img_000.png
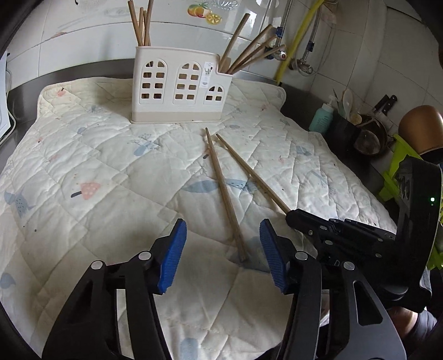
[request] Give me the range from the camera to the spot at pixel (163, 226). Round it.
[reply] 15 centimeters
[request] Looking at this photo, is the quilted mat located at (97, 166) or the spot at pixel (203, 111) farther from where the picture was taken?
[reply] the spot at pixel (203, 111)
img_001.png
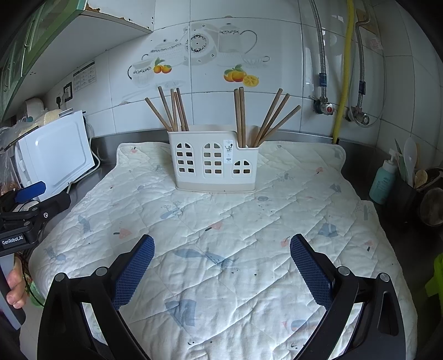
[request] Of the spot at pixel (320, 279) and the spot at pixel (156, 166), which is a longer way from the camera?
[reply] the spot at pixel (156, 166)
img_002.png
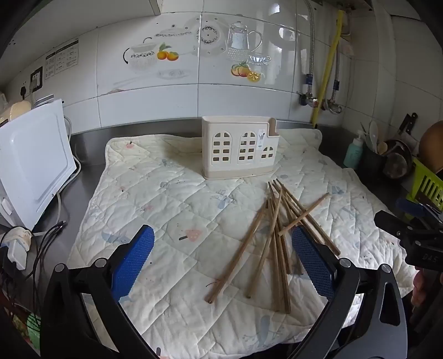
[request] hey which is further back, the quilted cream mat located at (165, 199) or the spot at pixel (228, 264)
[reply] the quilted cream mat located at (165, 199)
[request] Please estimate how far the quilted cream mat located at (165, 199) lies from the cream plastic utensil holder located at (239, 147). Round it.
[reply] 20 centimeters
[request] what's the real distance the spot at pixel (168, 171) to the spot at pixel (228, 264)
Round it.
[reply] 30 centimeters
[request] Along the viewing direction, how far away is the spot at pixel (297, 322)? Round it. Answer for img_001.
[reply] 15 centimeters
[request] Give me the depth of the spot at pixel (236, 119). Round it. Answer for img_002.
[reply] 40 centimeters
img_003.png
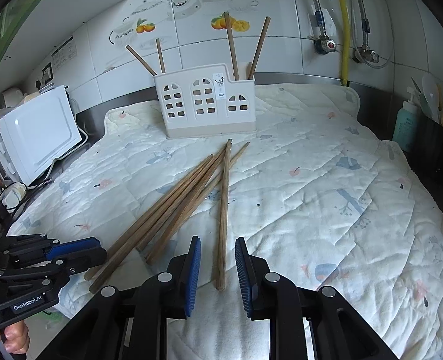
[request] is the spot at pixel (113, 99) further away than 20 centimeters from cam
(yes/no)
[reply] yes
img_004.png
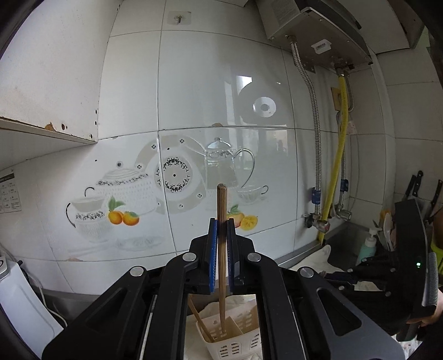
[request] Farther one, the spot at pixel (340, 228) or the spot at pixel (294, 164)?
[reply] the spot at pixel (340, 228)
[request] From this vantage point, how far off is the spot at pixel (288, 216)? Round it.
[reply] 44 centimeters
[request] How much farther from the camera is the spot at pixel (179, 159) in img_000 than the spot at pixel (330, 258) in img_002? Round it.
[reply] 16 centimeters
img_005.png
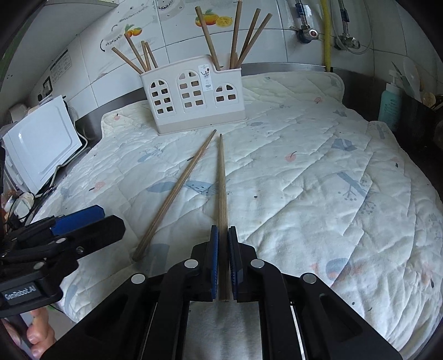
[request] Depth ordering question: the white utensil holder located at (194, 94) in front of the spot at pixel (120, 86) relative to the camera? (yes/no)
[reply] yes
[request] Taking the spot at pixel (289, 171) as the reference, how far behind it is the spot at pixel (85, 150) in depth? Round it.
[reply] 31 centimeters
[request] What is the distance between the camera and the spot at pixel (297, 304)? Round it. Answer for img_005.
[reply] 6 centimeters
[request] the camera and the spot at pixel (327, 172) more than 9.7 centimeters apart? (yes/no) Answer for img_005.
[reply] yes
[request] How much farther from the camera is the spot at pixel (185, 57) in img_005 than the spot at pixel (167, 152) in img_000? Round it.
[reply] 14 centimeters
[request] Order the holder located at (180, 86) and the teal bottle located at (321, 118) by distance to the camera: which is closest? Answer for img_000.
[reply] the holder
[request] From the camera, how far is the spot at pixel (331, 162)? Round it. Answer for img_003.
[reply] 25 centimeters
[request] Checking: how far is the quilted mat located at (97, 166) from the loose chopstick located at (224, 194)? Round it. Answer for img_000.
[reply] 17 centimeters
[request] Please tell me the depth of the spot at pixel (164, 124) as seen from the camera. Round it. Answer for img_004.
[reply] 30 centimeters
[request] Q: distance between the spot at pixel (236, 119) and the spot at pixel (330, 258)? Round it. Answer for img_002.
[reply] 38 centimeters
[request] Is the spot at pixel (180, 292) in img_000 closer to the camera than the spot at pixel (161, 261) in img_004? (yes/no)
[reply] yes
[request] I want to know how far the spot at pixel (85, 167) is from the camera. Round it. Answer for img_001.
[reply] 51 centimeters
